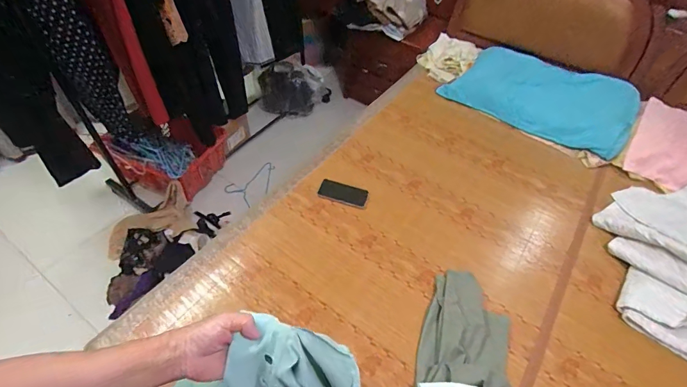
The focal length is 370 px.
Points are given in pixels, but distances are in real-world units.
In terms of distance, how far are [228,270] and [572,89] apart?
4.964 feet

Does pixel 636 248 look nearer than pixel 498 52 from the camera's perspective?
Yes

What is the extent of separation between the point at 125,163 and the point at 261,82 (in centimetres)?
81.8

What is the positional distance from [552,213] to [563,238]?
9.6cm

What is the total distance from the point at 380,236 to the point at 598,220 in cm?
68.7

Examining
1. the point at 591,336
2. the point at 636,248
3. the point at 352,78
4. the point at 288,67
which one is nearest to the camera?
the point at 591,336

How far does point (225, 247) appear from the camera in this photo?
1071mm

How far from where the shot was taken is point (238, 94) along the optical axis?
6.241ft

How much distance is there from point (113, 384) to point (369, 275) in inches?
27.81

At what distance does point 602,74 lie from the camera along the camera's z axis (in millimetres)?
1569

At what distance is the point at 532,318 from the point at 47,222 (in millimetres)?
2036

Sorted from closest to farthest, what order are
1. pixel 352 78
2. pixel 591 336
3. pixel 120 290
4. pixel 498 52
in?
pixel 591 336, pixel 120 290, pixel 498 52, pixel 352 78

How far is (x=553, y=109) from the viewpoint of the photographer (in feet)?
4.836

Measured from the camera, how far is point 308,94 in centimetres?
203.1

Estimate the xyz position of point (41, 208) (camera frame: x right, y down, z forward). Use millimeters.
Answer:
(-1399, 70, 1706)

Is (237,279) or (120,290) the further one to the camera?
(120,290)

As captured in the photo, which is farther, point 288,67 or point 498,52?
point 288,67

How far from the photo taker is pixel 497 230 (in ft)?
3.789

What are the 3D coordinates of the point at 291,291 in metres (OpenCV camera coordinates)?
(-0.140, 0.266, 1.002)

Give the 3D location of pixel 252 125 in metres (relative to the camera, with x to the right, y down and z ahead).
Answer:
(-0.523, -0.390, 2.126)

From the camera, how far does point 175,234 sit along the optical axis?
1487 millimetres

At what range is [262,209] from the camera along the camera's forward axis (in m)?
1.153

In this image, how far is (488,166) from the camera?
1349 mm
